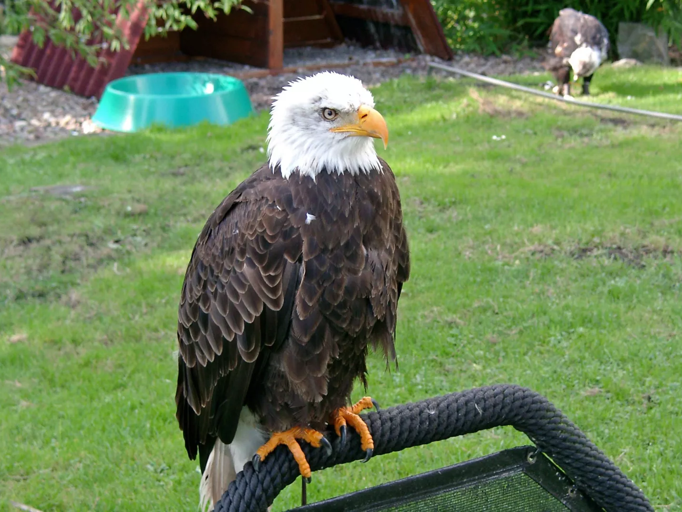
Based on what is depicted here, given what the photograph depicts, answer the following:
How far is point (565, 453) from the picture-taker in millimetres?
1811

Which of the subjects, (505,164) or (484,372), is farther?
(505,164)

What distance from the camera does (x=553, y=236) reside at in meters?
5.38

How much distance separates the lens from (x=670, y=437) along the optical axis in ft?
11.5

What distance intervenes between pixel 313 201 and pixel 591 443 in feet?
3.05

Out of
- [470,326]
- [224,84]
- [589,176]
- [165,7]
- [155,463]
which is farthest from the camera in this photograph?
[224,84]

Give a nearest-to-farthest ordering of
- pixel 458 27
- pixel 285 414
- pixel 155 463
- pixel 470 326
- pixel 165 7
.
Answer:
pixel 285 414
pixel 155 463
pixel 470 326
pixel 165 7
pixel 458 27

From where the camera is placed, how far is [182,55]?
11.9 meters

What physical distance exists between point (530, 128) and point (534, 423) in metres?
6.48

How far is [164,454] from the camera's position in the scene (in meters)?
3.56

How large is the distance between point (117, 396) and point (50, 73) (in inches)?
278

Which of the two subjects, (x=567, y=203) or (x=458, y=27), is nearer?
(x=567, y=203)

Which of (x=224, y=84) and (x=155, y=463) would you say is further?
(x=224, y=84)

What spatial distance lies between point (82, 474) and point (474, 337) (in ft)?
6.79

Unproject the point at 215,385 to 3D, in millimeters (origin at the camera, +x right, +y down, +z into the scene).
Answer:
(-374, 386, 2431)

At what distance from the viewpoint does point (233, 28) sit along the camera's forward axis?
11021mm

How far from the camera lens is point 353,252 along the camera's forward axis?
2228 mm

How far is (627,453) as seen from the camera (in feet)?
11.2

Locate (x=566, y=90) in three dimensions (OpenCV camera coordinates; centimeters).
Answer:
(248, -182, 906)

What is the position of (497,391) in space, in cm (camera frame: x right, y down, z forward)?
(35, 31, 186)

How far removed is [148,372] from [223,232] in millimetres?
2026

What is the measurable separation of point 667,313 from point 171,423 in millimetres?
2678

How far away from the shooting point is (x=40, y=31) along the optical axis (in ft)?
14.0
